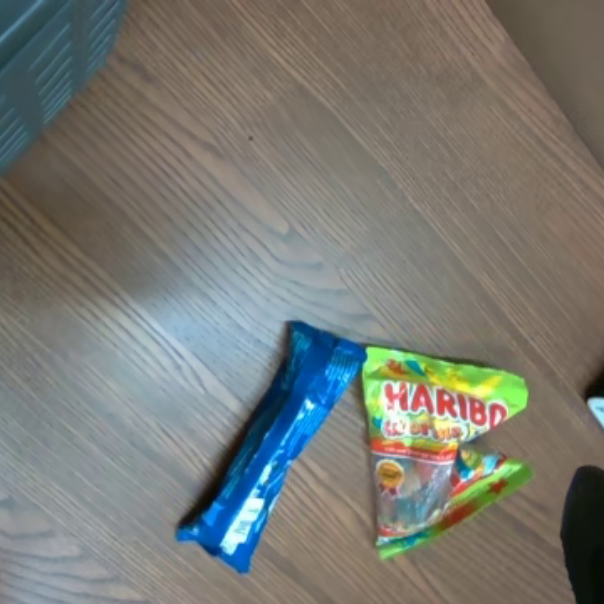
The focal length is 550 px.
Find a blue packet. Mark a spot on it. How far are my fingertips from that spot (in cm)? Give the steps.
Where the fingertips would meet: at (263, 496), depth ≈ 9.5 cm
Blue packet: at (324, 361), depth ≈ 39.0 cm
Ahead = object depth − fingertip depth = 39.0 − 9.5 = 29.5 cm
Right of the fingertips ≈ 4.0 cm
Down from the fingertips ≈ 0.7 cm
Straight-line distance = √(ahead² + right² + down²) = √(29.5² + 4.0² + 0.7²) = 29.8 cm
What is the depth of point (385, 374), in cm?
40.1
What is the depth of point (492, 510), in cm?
49.8
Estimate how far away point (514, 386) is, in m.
0.429
